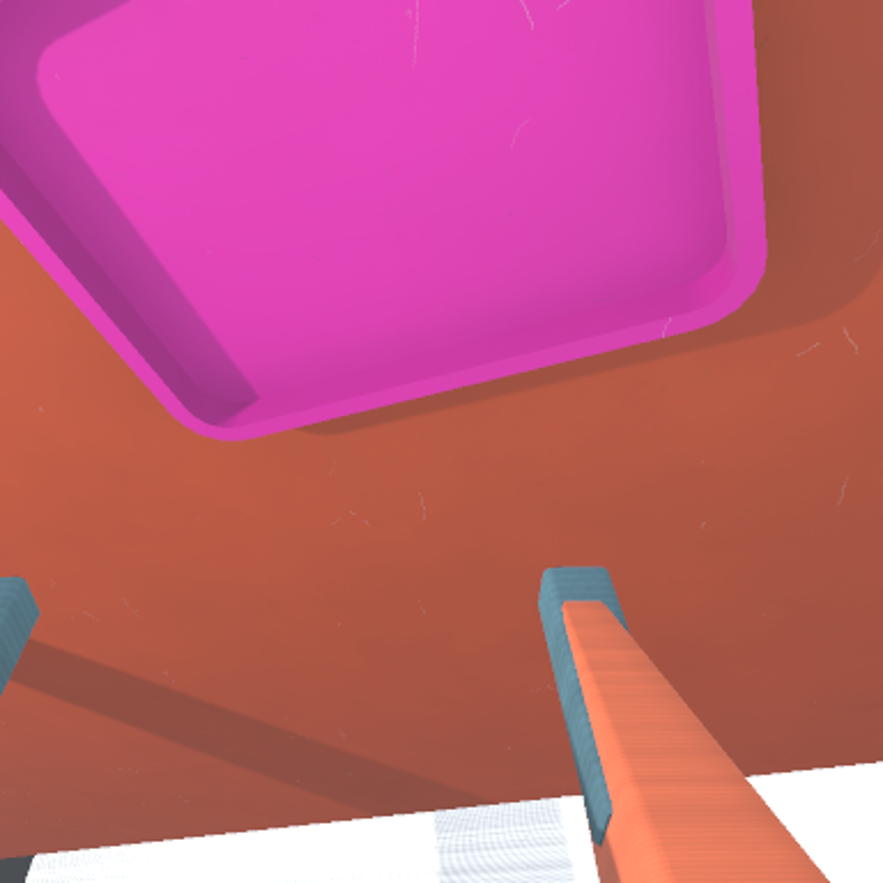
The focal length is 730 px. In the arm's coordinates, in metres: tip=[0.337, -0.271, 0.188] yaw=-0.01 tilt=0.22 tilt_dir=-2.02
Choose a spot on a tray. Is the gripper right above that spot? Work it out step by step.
Tray: pixel (355, 182)
Spot straight below the gripper: (369, 163)
Gap right in the image ≈ -0.004 m
Gap up in the image ≈ -0.005 m
Image right, in the arm's axes = (cos(yaw), sin(yaw)) = (cos(-0.01), sin(-0.01)) = (1.000, -0.010)
Image up, in the arm's axes = (-sin(yaw), cos(yaw)) = (0.010, 1.000)
Move = gap right × image right + gap up × image up = -0.004 × (1.000, -0.010) + (-0.005) × (0.010, 1.000) = (-0.004, -0.005) m
Target = tip + move = (0.337, -0.271) + (-0.004, -0.005) = (0.333, -0.276) m
Distance to move = √((-0.004)² + (-0.005)²) = 0.006 m
Lined up (within 0.02 m)? 0.006 < 0.02, so yes
